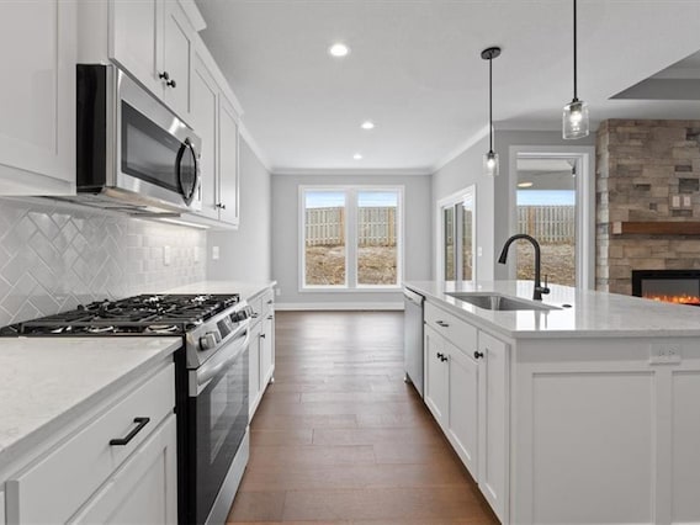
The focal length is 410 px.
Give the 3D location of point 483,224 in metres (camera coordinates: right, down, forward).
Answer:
(1.74, -0.49, 5.40)

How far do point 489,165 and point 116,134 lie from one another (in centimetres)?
294

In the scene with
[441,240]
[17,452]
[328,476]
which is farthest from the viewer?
[441,240]

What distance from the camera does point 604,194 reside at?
4.91m

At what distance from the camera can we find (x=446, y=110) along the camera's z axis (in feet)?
14.6

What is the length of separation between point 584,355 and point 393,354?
10.1 ft

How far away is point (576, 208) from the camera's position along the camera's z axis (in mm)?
5200

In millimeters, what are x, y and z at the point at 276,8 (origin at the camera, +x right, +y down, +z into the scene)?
(-448, -1546, 2459)

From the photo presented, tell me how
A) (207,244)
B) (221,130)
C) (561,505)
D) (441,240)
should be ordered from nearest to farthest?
1. (561,505)
2. (221,130)
3. (207,244)
4. (441,240)

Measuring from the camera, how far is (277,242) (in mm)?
7724

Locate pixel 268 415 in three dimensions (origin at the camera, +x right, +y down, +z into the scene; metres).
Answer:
(-0.57, 1.07, 2.81)

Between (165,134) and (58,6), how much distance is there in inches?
22.7

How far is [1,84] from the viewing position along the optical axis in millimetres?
916

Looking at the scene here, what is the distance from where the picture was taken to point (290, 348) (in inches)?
187

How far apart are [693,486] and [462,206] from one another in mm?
5257

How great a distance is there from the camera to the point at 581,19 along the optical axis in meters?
2.69

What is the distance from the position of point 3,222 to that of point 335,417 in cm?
220

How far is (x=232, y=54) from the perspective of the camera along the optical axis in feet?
9.95

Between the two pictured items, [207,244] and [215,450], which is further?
[207,244]

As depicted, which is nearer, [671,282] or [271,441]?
[271,441]

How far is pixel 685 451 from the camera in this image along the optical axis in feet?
4.95

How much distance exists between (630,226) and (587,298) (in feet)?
10.0
